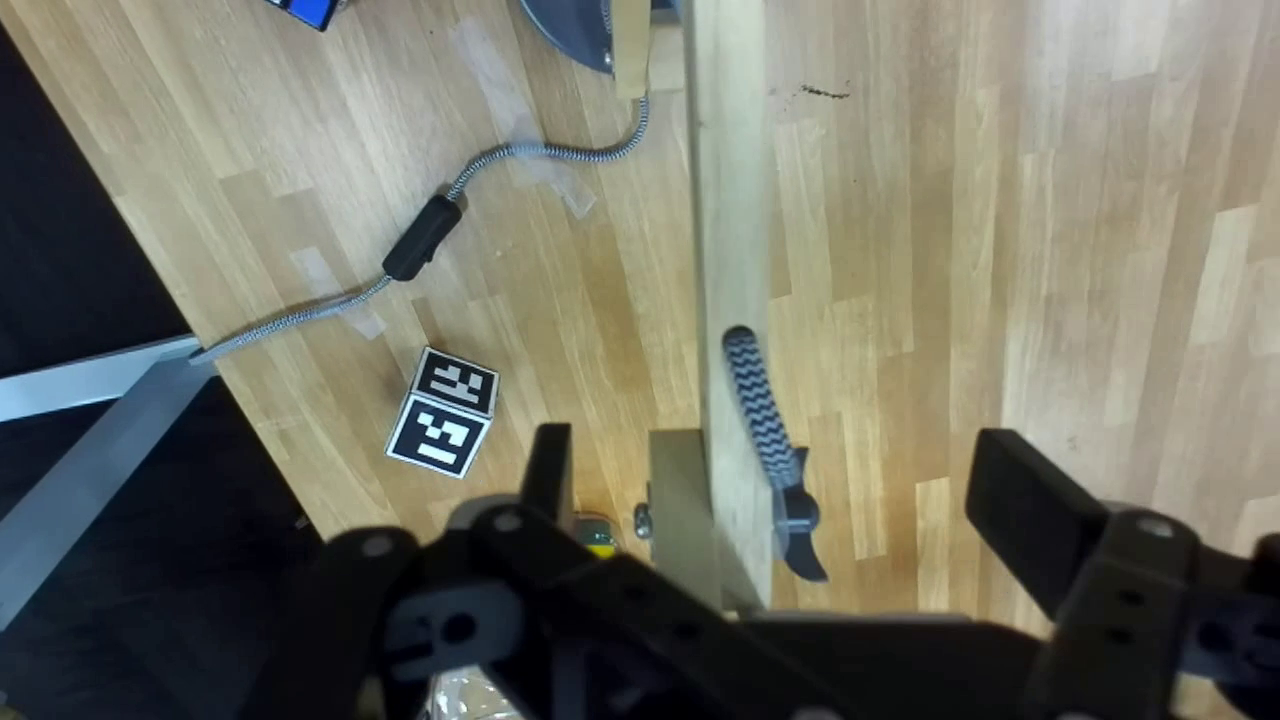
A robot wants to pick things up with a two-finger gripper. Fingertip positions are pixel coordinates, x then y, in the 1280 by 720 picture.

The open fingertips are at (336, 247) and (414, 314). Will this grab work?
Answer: No

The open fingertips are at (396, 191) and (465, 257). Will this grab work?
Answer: Yes

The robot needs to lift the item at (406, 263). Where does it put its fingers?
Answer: [[387, 218], [451, 266]]

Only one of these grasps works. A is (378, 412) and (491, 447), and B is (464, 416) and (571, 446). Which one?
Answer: A

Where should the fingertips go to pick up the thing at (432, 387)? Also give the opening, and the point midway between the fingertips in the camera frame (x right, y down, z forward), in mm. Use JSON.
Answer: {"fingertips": [[388, 389], [499, 427]], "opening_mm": 75, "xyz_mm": [-127, 30, 479]}

